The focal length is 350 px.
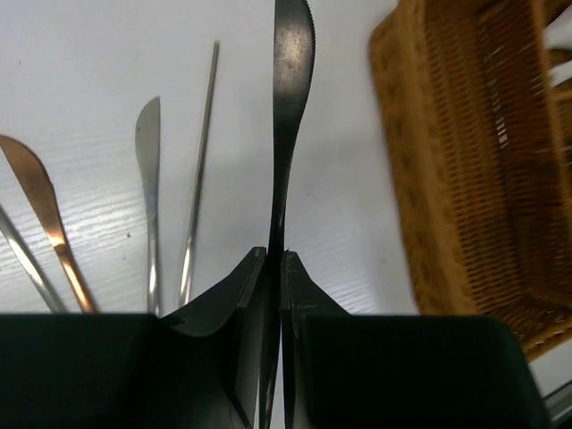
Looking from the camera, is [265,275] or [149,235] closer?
[265,275]

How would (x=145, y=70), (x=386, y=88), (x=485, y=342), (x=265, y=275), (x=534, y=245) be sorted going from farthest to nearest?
(x=534, y=245)
(x=386, y=88)
(x=145, y=70)
(x=265, y=275)
(x=485, y=342)

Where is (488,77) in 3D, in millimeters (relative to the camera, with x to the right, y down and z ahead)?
(180, -125, 308)

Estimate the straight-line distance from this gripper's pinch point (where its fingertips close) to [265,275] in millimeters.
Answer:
19

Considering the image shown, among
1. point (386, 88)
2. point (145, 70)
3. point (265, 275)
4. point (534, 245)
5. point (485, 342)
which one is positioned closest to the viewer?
point (485, 342)

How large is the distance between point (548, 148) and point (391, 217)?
0.439 feet

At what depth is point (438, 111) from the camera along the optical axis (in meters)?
0.296

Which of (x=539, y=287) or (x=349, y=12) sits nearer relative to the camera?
(x=349, y=12)

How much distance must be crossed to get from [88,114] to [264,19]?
0.457 ft

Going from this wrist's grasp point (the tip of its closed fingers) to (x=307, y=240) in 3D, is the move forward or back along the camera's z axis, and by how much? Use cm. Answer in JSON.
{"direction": "forward", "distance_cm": 11.9}

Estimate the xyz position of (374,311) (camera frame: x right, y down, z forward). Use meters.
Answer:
(0.072, 0.077, 0.289)

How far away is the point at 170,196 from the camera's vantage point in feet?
0.770

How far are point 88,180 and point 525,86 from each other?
333mm

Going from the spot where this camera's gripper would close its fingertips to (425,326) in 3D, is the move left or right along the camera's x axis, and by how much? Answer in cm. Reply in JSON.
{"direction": "right", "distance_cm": 1.9}

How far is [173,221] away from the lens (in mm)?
236

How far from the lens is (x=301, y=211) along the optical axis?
266 mm

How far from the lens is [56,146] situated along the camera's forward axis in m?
0.213

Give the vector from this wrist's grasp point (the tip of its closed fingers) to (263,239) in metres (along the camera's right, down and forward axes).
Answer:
(-0.011, -0.001, 0.106)

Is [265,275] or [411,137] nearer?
[265,275]

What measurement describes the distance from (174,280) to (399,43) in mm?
216

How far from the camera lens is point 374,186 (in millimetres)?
287

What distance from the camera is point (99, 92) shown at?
220mm

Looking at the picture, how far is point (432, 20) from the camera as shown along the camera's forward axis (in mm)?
287

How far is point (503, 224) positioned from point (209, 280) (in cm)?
27.2

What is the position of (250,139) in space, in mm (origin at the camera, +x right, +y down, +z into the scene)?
(-25, -56, 252)

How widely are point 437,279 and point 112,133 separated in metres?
0.249

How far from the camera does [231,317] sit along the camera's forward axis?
0.240 feet
